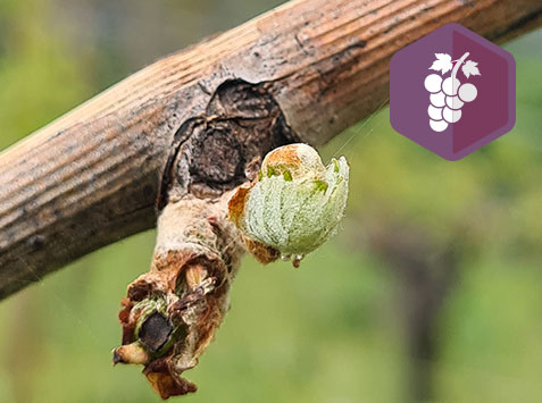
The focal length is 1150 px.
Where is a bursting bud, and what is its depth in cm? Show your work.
Position in the image: (291, 203)
Edge pixels: (248, 248), (341, 157)
Apparent size = √((341 - 248)² + (248 - 157)²) = 130 px
Physical size ≈ 1.0 cm
Depth = focal length × physical size / apparent size = 1150 × 1.0 / 130 = 8.8 cm
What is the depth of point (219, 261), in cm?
9.7
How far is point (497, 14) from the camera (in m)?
0.106
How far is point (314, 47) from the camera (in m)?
0.103
